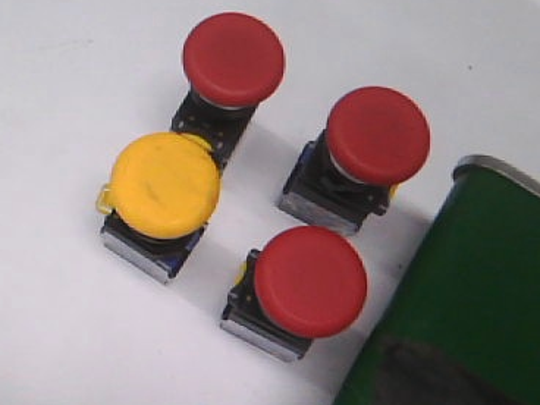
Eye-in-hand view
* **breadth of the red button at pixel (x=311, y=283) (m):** 0.038
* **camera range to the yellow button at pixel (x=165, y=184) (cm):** 24.8
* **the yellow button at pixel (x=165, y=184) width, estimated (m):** 0.038
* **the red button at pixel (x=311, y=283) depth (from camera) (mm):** 243
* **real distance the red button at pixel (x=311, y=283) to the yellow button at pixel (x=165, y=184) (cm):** 6.0
